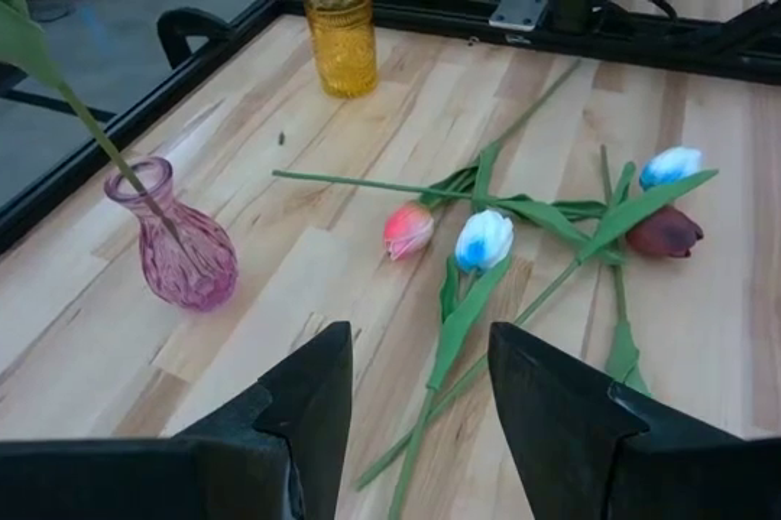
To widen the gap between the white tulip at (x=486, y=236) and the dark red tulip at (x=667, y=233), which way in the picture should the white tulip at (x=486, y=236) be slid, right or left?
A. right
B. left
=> B. left
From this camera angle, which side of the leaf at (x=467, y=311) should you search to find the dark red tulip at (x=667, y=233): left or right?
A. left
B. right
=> B. right
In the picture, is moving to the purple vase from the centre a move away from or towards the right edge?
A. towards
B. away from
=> B. away from
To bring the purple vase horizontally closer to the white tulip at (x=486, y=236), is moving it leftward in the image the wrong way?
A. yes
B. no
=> A. yes
